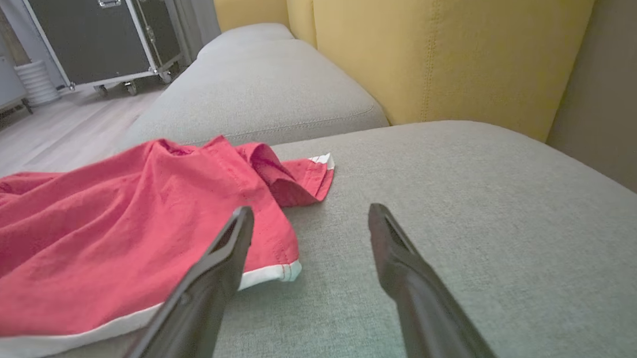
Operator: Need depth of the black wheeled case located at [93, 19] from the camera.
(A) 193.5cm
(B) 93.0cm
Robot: A
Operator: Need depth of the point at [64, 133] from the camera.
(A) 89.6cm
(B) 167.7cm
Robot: B
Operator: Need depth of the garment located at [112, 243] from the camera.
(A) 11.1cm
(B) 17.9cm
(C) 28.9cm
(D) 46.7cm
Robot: B
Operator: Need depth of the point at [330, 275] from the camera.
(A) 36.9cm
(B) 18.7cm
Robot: B
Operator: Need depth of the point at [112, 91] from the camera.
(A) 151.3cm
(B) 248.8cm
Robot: B
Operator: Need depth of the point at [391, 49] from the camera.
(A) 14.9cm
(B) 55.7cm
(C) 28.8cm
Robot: B
